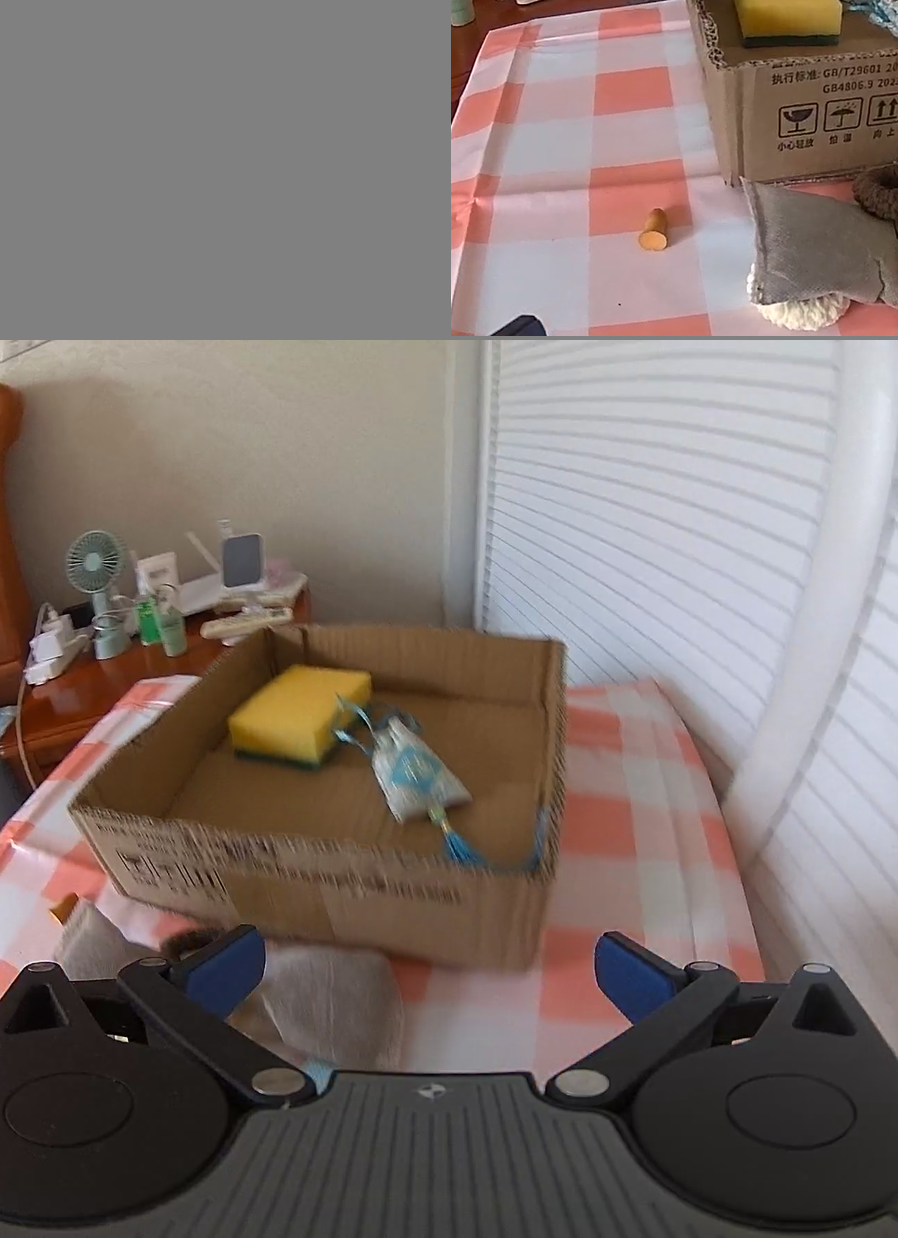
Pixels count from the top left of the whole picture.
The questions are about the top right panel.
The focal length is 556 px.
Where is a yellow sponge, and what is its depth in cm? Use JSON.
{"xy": [787, 6], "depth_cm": 36.3}
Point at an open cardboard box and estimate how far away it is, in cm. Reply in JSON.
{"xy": [878, 131], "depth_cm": 28.7}
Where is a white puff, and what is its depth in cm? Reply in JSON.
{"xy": [803, 313], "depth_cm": 22.7}
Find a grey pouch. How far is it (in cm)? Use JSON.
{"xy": [818, 242], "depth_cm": 23.5}
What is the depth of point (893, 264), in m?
0.238
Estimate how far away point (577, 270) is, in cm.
26.3
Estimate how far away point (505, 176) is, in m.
0.313
